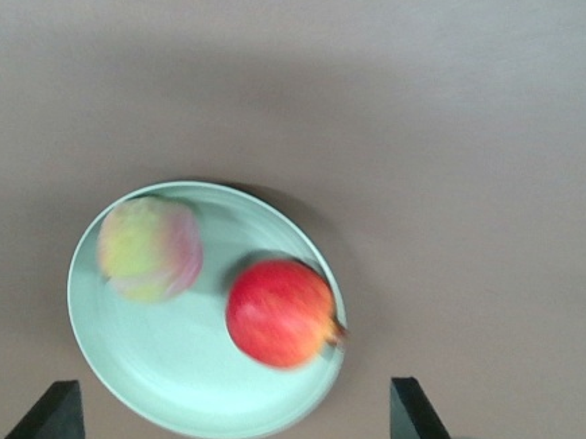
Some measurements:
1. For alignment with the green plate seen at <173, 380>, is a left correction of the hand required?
yes
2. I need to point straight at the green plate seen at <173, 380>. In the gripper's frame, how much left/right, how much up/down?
73 millimetres left, 133 millimetres down
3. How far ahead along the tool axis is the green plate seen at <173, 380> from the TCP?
280 millimetres
